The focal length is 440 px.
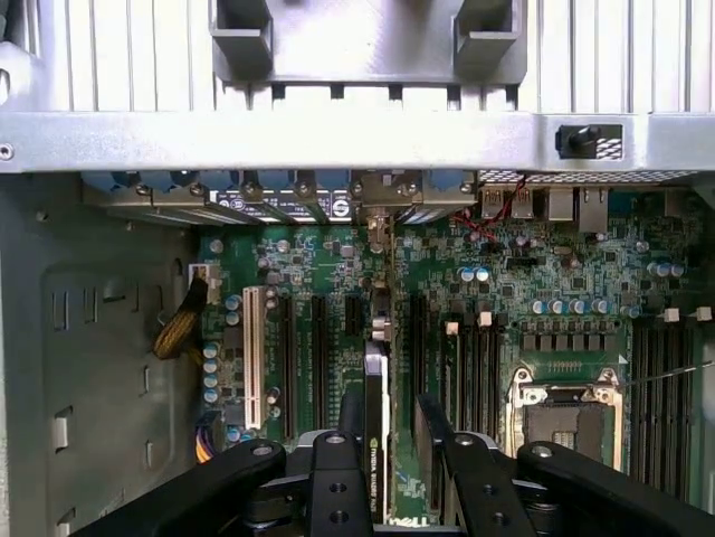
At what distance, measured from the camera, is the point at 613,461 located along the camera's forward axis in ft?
0.92

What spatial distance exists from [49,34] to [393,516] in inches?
15.25

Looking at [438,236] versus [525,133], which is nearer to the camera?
[525,133]

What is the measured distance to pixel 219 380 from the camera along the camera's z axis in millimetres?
274

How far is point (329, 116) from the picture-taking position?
0.12 m

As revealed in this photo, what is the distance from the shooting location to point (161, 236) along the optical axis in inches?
9.35

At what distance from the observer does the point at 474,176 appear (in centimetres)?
16.7

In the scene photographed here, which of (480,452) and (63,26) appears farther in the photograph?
(63,26)

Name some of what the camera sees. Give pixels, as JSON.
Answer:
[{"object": "gpu", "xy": [375, 448]}]

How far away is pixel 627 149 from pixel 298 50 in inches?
8.87

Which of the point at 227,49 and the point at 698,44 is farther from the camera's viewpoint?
the point at 698,44

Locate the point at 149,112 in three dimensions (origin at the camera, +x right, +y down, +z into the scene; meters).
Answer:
(-0.058, -0.045, 0.122)

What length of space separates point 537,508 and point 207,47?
0.31 m

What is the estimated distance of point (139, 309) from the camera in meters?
0.21

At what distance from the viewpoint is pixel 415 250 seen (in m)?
0.28

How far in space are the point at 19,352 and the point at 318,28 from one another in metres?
0.25

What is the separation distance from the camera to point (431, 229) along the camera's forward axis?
0.28 meters

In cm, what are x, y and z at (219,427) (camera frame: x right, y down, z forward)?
(-8.4, 9.5, 26.9)
